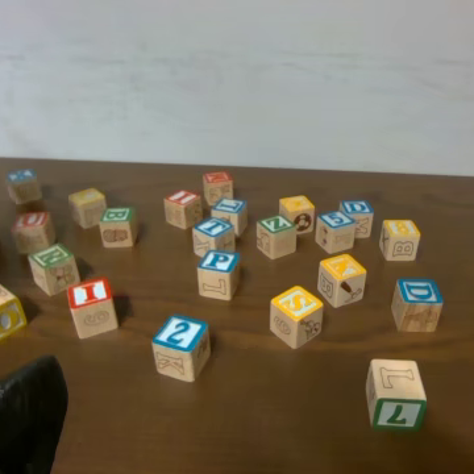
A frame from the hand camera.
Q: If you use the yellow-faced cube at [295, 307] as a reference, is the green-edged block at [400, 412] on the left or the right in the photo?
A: right
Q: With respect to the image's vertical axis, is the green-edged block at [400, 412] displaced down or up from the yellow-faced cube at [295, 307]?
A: down
